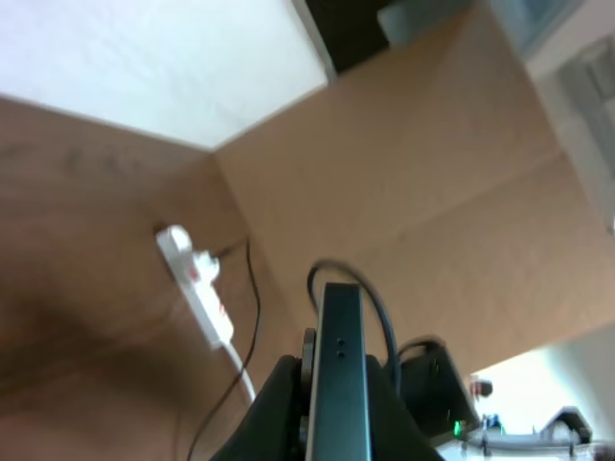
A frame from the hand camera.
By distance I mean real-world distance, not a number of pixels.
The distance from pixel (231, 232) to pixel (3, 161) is 55 cm.
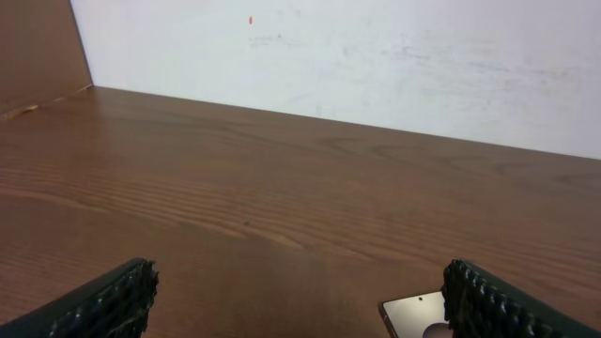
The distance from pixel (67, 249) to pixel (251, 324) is 19 cm.
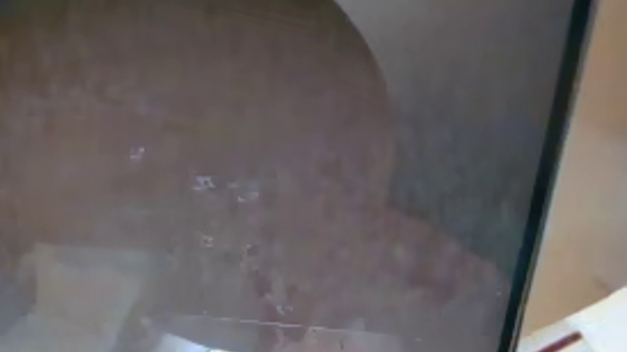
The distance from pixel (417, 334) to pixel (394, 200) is 2 cm.
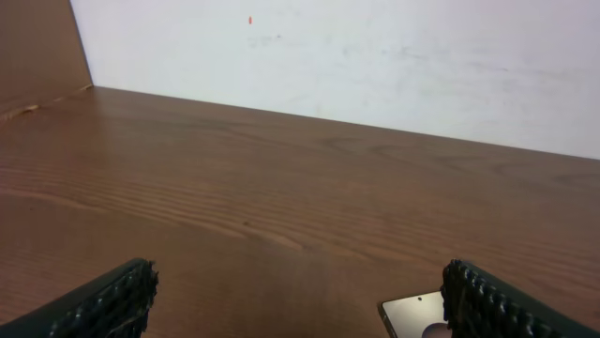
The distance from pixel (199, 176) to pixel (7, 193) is 21 cm.
